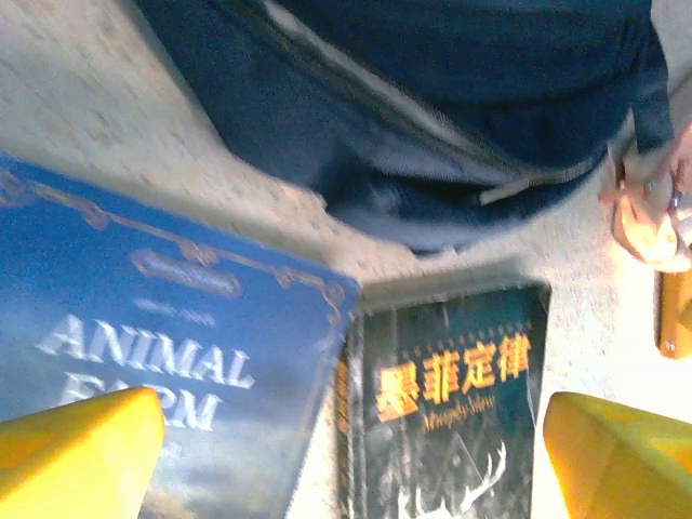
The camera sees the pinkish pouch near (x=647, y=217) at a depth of 33 centimetres.
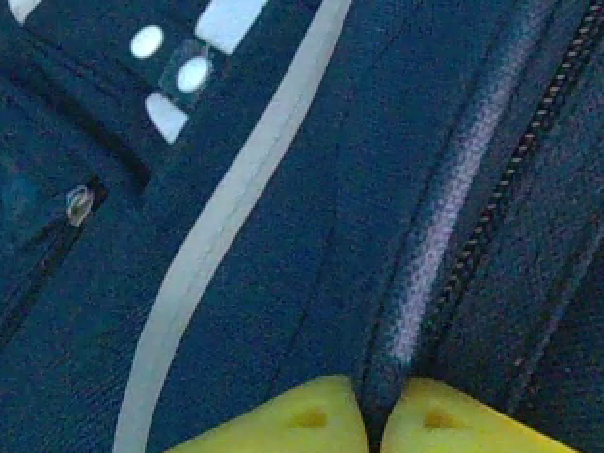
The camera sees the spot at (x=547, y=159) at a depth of 9 centimetres.
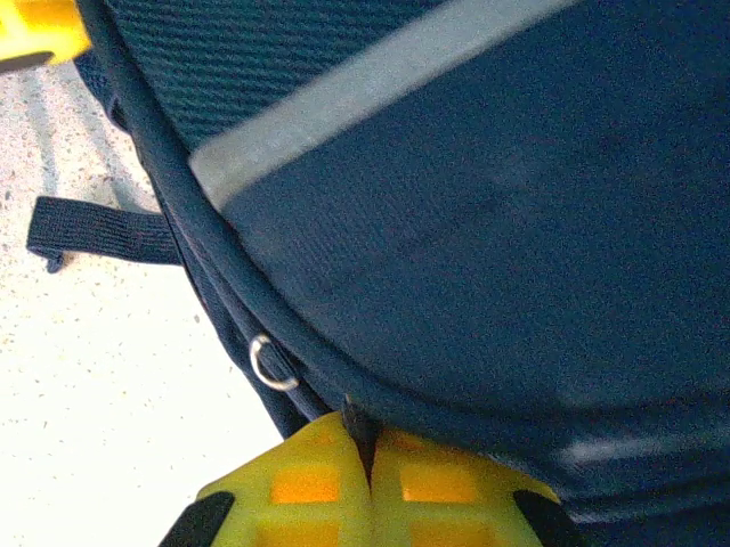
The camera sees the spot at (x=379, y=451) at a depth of 8 centimetres.
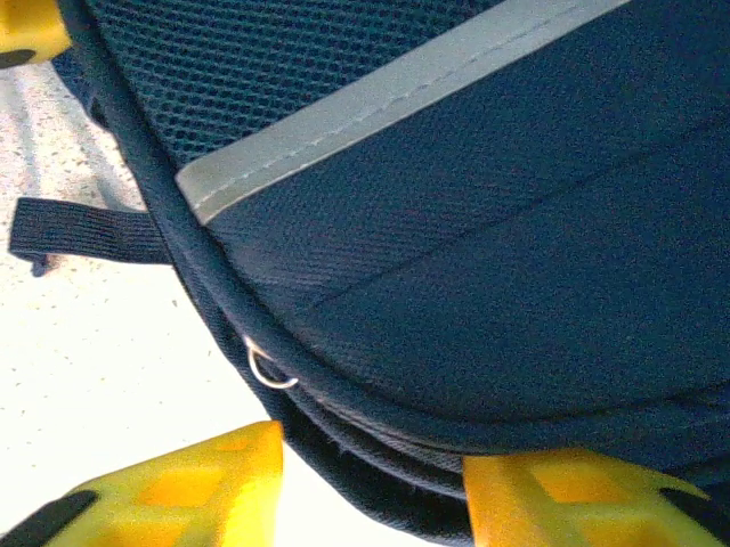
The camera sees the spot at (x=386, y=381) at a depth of 7 centimetres.
